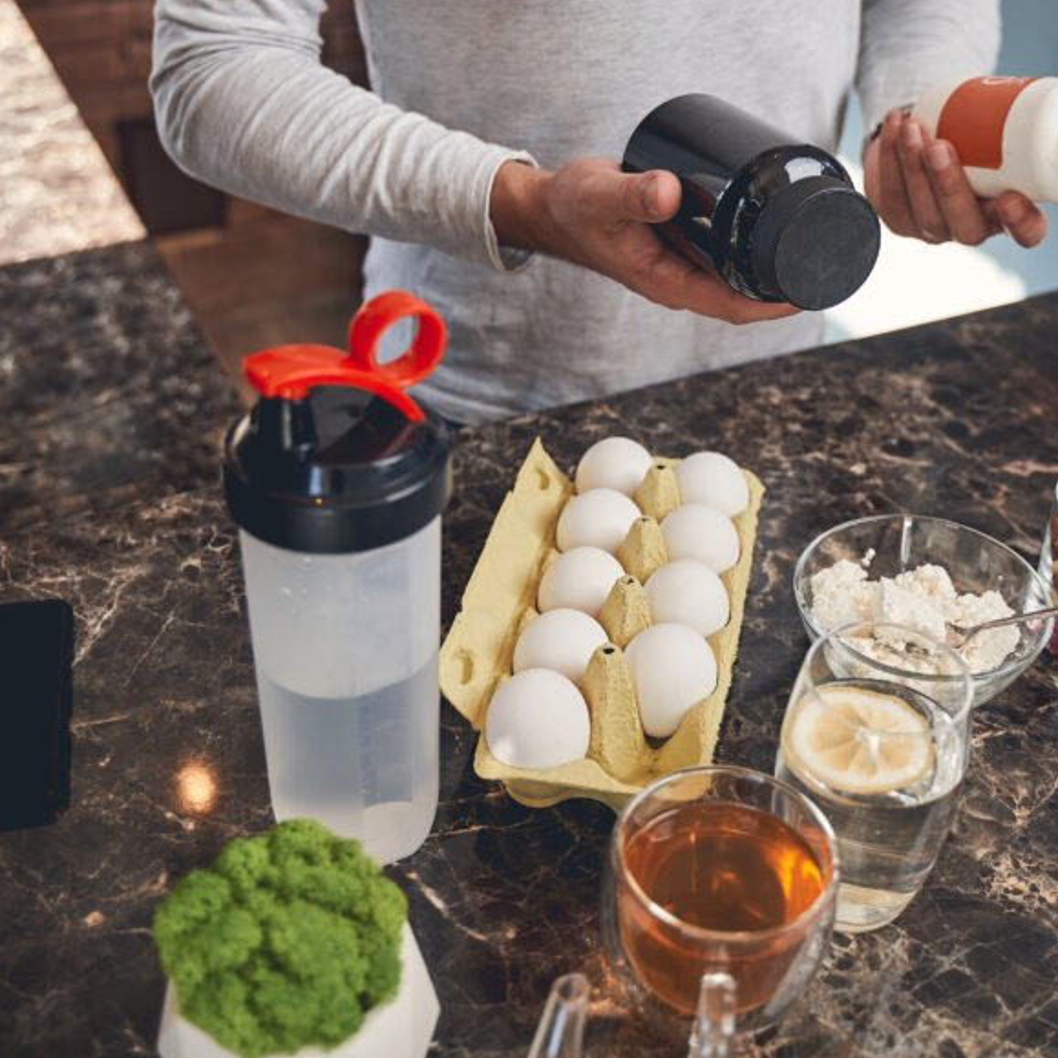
Operator: Determine whether the glass of water at (881, 757) is positioned at a distance of less than 10 inches from the camera. Write 1 for yes and 0 for no.
Robot: 0
Operator: How far apart, point to point, are the glass of water at (881, 757) and the shaker bottle at (348, 574), in inches? No need to be exact. Don't use digits.
Robot: nine inches
Operator: Estimate how far the glass mug of tea at (719, 896) lies from the yellow cardboard egg tray at (609, 667) in the physical scene. Answer in inches. No need to be exact. Don't use digits.
Robot: five inches
Operator: I'd like to know the distance between pixel (969, 366) and the glass bowl of cottage cheese at (927, 589). Answer in inches. No need to be exact. Don't use digits.
Robot: twelve inches
